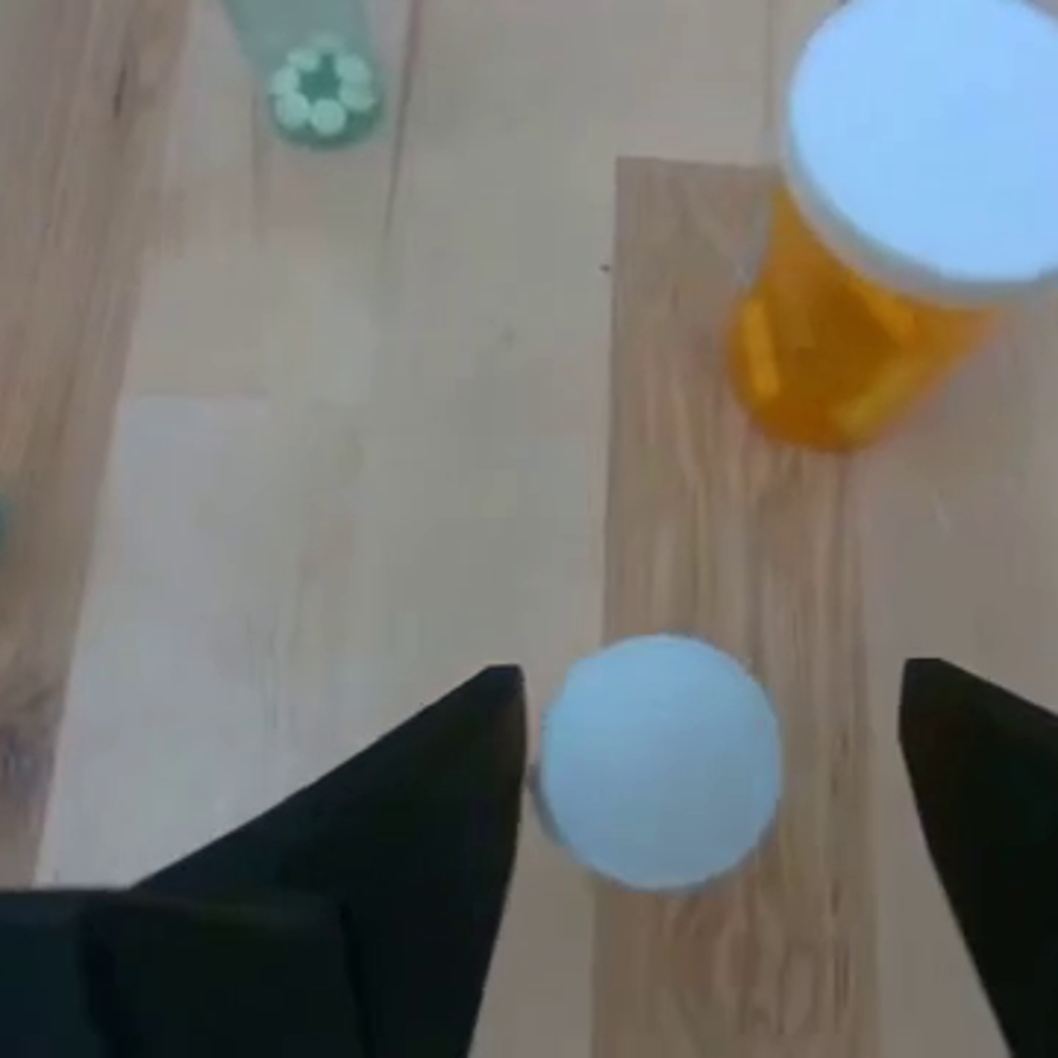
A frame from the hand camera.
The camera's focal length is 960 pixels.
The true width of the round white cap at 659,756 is 0.025m.
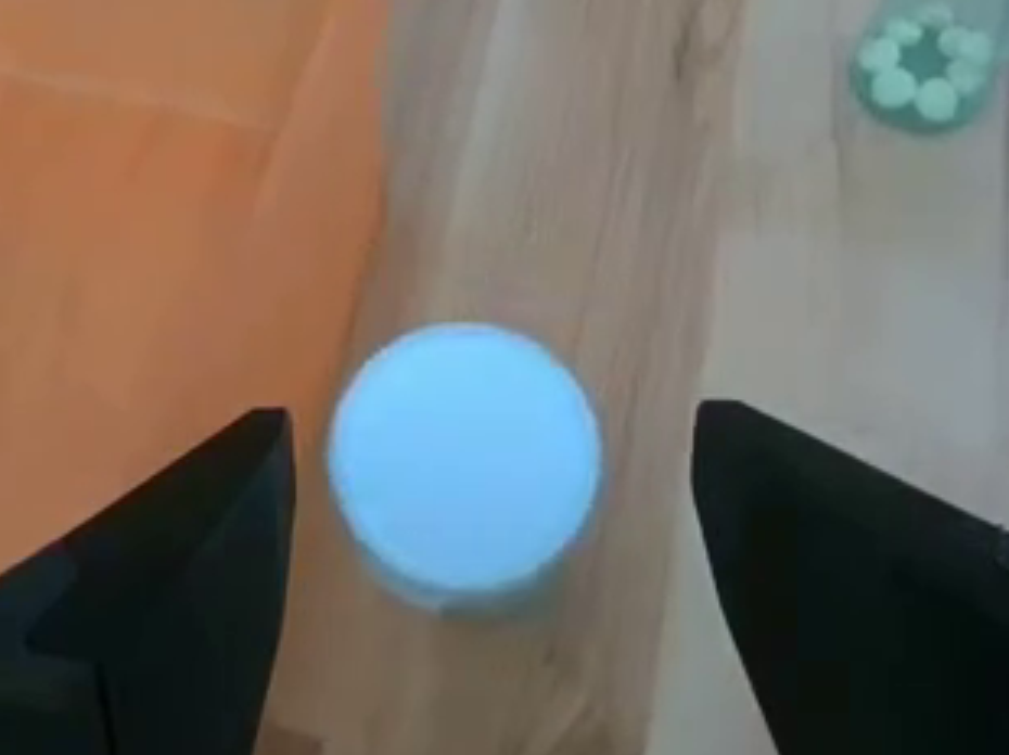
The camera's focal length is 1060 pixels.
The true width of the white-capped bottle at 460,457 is 0.026m.
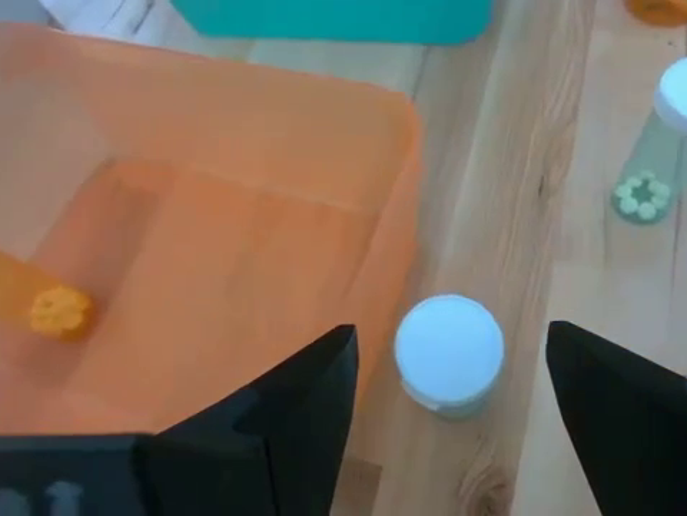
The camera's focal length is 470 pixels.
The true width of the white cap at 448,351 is 0.026m.
